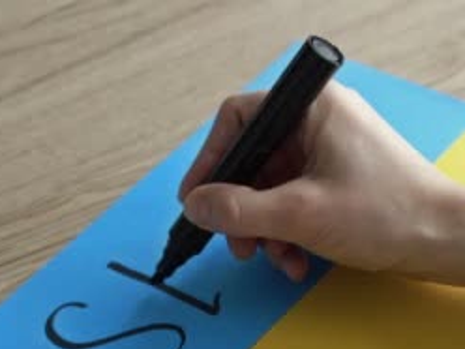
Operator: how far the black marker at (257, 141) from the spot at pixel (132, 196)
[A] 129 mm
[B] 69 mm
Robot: B
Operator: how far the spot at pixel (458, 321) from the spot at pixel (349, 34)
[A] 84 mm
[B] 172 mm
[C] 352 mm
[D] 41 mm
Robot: B
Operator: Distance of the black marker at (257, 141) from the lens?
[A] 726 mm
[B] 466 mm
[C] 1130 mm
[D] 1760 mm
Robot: A
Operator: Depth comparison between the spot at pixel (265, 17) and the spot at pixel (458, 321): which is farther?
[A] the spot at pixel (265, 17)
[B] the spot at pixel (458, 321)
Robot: A
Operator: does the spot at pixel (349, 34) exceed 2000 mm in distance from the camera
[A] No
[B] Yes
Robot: A
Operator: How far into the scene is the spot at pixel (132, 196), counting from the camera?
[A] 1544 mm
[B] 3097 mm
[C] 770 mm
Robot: C
